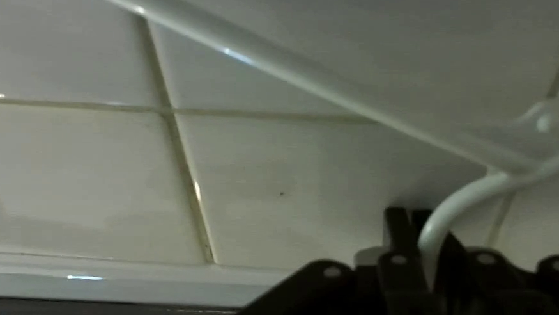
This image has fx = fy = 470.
Does the gap between the lens and the spot at pixel x=30, y=200 exceed 100 millimetres? (Y/N) -> Y.
Tell me the distance between the camera and the spot at pixel x=41, y=248. Roughly is fine. -> ~210 millimetres.
Is the spot at pixel x=284, y=139 at less than 100 millimetres from the camera? (Y/N) -> N.
